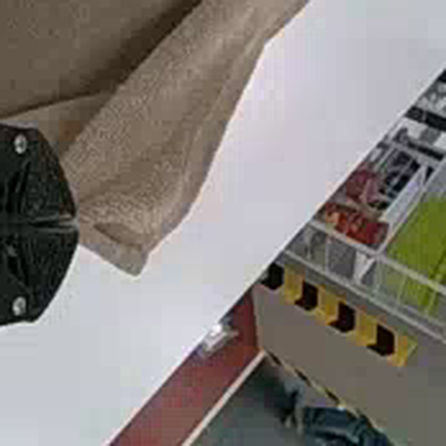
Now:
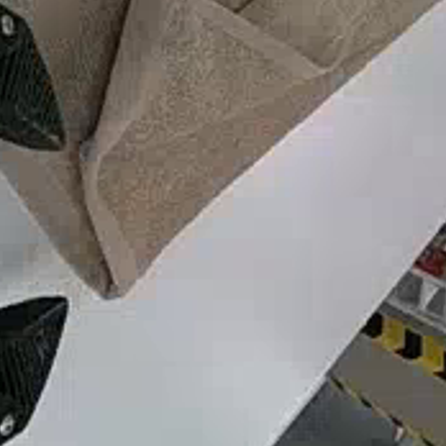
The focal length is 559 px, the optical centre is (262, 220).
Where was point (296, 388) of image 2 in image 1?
[183, 334]
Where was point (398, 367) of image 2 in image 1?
[332, 340]
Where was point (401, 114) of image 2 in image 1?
[289, 29]
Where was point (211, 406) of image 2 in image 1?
[67, 342]
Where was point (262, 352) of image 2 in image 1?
[132, 286]
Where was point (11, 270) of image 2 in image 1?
out of view
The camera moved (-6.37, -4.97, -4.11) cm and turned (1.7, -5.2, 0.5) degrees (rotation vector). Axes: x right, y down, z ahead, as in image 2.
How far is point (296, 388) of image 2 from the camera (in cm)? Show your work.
Match in image 1: (183, 334)
Lens distortion: small
With the camera's turn undone = (183, 334) rotated by (-1.7, 5.2, -0.5) degrees = (235, 351)
Parallax in x = 235 − 296 = -61 px
Pixels from centre = 235 − 262 = -27 px
Depth = (focal length × move right − pixels from centre × move ahead) ÷ parallax = (559 × (-6.37) − (-27) × (-4.11)) ÷ (-61) = (-3560.83 − 110.97) ÷ (-61) = -3671.8 ÷ (-61) = 60.2 cm
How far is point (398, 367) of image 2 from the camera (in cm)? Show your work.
Match in image 1: (332, 340)
Lens distortion: small
With the camera's turn undone = (332, 340) rotated by (-1.7, 5.2, -0.5) degrees = (386, 359)
Parallax in x = 386 − 398 = -12 px
Pixels from centre = 386 − 262 = 124 px
Depth = (focal length × move right − pixels from centre × move ahead) ÷ parallax = (559 × (-6.37) − 124 × (-4.11)) ÷ (-12) = (-3560.83 − (-509.64)) ÷ (-12) = -3051.19 ÷ (-12) = 254.3 cm
